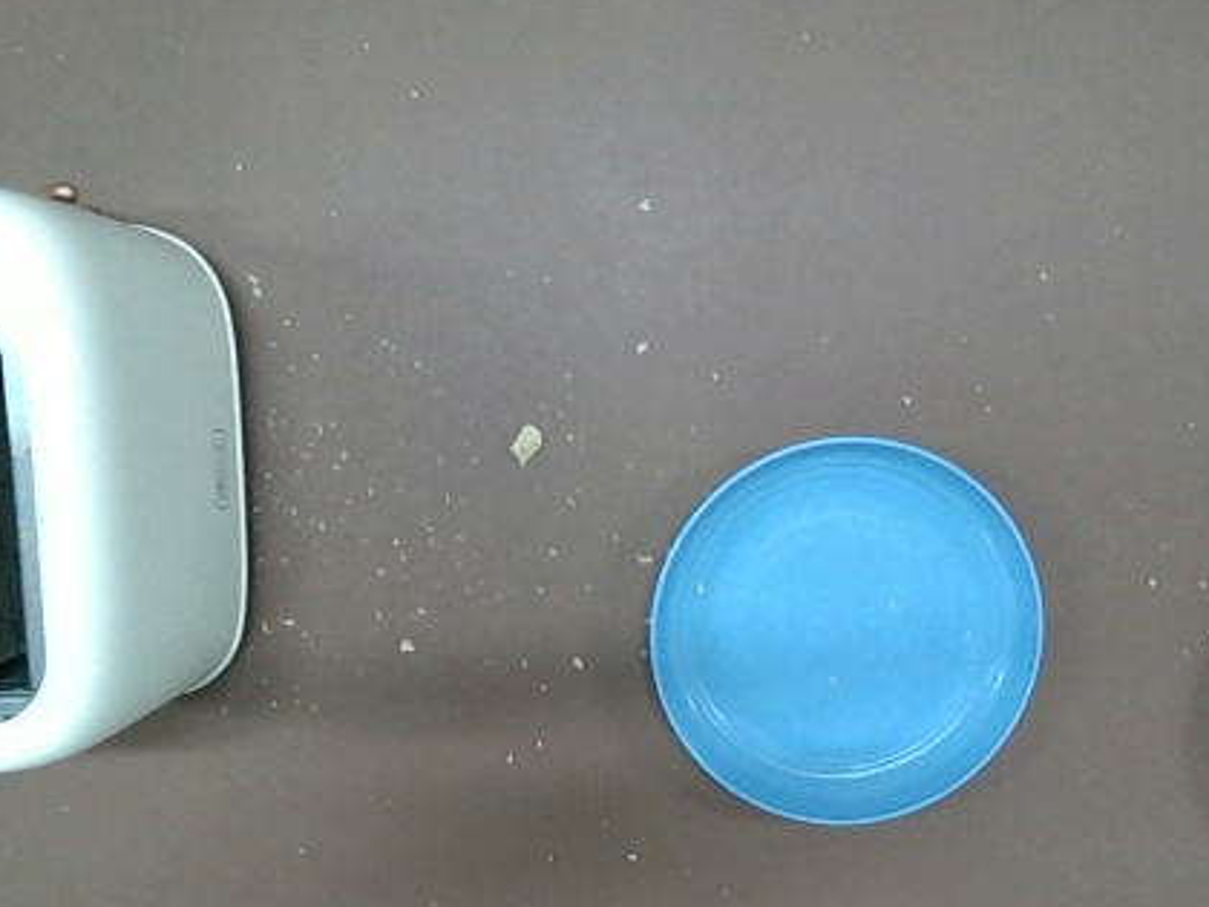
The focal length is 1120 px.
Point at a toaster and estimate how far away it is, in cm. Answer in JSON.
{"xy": [47, 338], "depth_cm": 40.0}
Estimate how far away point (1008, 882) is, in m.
0.606
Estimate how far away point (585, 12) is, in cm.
54.0
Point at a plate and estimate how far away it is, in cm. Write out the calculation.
Location: (847, 611)
Edges: (651, 632), (1040, 632)
Size in the image = 1040 - 651 = 389 px
Real size ≈ 19.8 cm
Distance = focal length * real size / size in the image = 1120 * 19.8 / 389 = 57.0 cm
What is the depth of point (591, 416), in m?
0.566
